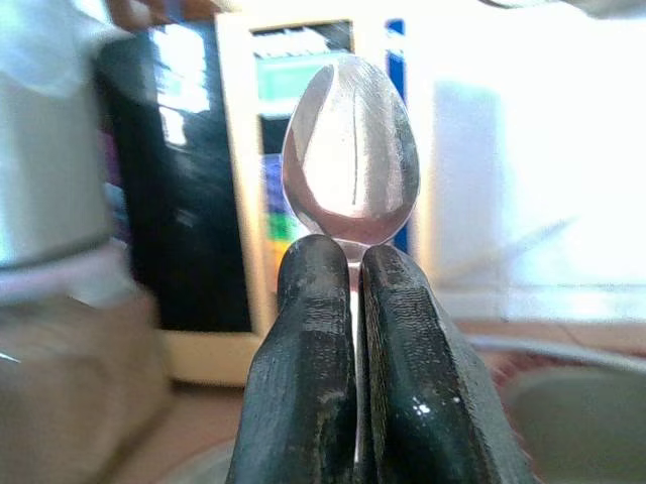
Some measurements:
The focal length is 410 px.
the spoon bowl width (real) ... 4 centimeters.
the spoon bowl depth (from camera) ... 11 centimeters.
